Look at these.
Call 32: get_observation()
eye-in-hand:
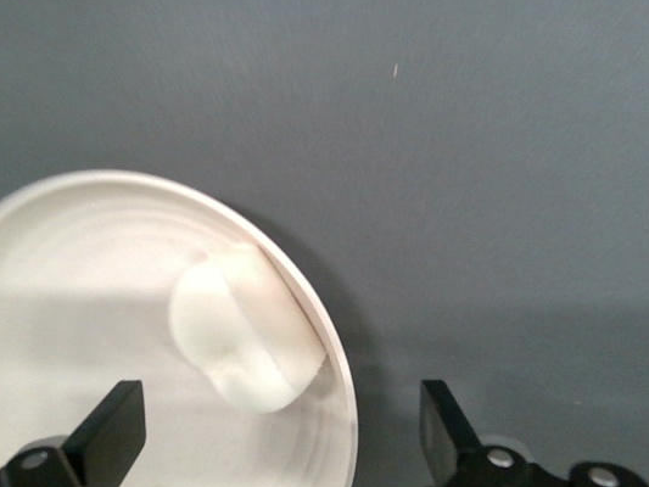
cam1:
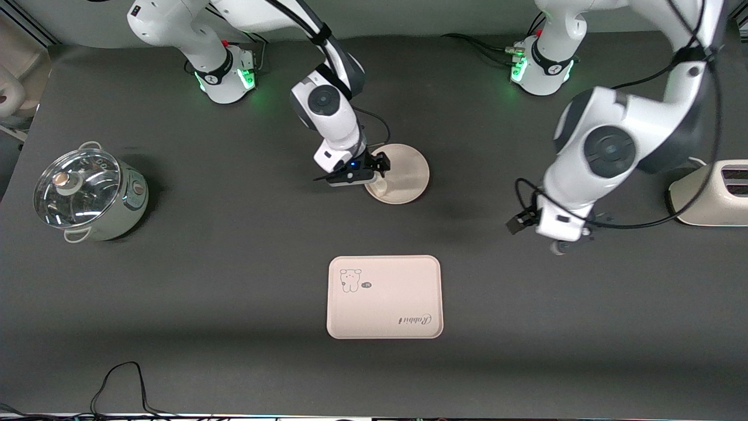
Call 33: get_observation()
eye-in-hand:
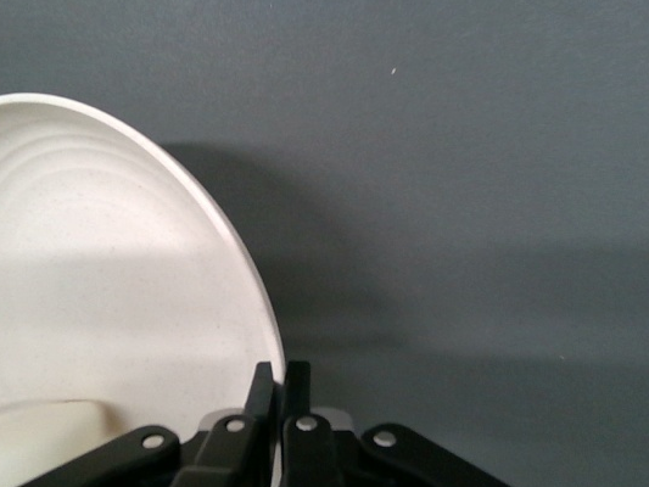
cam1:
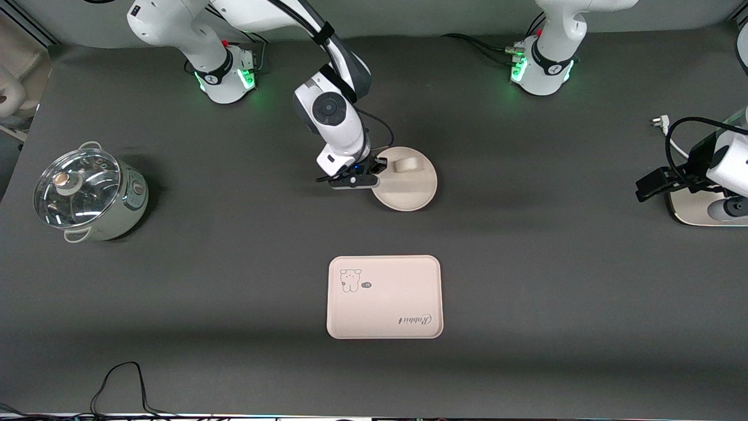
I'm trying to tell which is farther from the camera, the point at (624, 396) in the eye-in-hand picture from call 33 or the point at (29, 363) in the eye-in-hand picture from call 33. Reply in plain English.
The more distant is the point at (624, 396) in the eye-in-hand picture from call 33.
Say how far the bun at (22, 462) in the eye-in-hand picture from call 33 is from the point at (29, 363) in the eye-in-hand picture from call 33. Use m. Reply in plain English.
It's about 0.038 m.
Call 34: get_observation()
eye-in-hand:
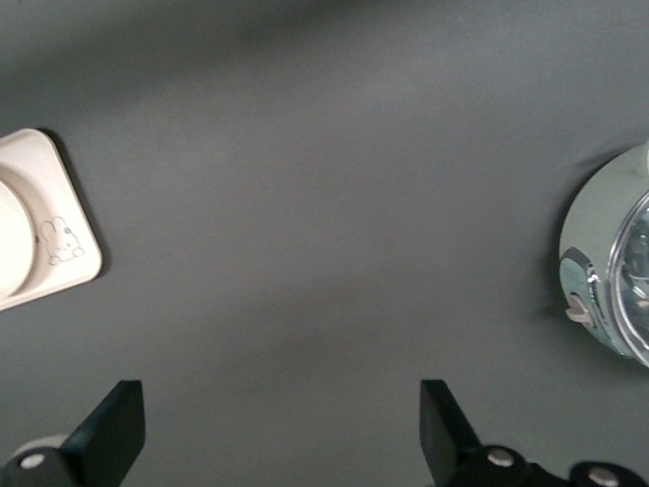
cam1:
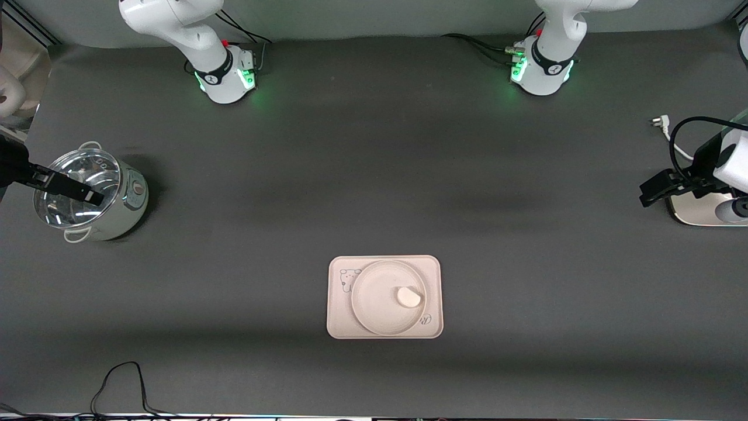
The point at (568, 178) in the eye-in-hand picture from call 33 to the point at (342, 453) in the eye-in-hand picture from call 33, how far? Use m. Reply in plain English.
It's about 0.158 m.
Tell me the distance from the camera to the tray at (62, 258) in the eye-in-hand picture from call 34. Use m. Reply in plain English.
Approximately 0.658 m.
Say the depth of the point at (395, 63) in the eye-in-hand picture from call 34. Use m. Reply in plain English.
Depth: 0.557 m.
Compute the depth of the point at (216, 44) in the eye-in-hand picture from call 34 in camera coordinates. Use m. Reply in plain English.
The point at (216, 44) in the eye-in-hand picture from call 34 sits about 0.572 m away.
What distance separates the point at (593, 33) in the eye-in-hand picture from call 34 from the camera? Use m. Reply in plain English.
Depth: 0.529 m.
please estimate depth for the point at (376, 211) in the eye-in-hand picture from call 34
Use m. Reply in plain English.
Looks like 0.600 m.
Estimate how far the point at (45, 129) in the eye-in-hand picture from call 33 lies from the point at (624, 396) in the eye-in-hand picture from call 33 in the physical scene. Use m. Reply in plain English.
0.269 m
